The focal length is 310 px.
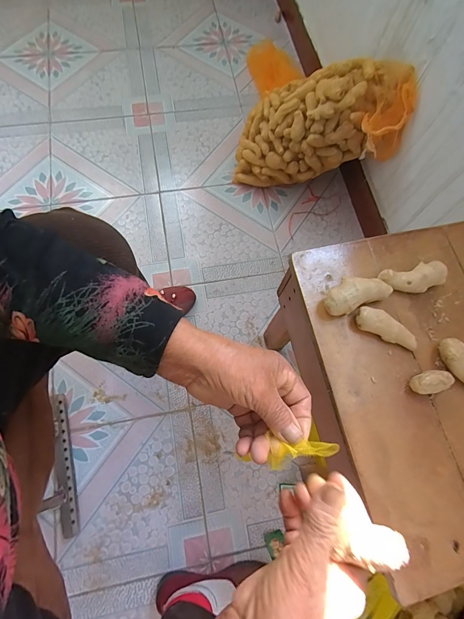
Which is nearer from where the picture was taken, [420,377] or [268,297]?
[420,377]

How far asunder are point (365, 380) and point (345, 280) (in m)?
0.122

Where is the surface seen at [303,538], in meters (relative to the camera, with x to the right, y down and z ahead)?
(0.047, 0.153, 0.208)

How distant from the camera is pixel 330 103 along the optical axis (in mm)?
703

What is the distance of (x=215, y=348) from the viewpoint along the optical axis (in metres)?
0.247

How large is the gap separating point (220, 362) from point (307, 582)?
14.8 cm

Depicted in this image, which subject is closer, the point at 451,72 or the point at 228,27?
the point at 451,72

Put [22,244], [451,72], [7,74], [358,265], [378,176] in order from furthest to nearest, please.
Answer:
[7,74], [378,176], [451,72], [358,265], [22,244]

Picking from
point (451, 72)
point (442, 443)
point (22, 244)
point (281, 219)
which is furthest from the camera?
point (281, 219)

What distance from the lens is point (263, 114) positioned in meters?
0.828

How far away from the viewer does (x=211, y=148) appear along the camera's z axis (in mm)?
1009

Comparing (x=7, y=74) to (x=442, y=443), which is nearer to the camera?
(x=442, y=443)

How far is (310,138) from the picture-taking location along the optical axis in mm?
751

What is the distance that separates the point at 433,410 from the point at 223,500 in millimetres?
495

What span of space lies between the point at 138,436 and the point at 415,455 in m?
0.555

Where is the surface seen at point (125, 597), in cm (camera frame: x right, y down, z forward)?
(-20.8, 56.0, 60.8)

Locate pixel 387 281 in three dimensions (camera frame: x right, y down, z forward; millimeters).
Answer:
(198, -36, 398)

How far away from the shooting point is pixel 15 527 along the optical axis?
10.05 inches

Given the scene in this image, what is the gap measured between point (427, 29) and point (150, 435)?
3.282 ft

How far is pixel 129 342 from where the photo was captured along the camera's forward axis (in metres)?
0.249

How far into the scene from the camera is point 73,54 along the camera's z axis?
1246mm

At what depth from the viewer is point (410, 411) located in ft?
1.198

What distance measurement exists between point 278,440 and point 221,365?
8.1cm
